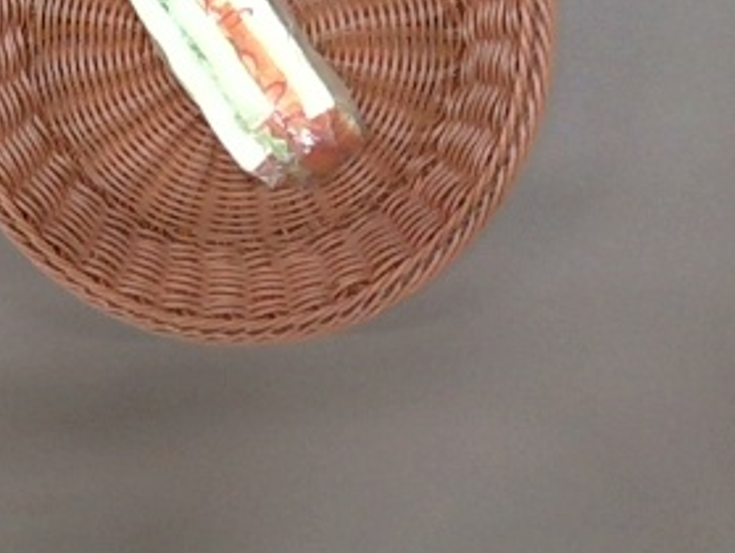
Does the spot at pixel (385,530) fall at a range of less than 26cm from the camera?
no
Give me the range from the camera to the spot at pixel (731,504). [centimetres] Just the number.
62.9
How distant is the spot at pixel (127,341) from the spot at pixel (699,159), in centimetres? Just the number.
32.5
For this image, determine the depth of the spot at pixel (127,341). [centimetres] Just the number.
57.4
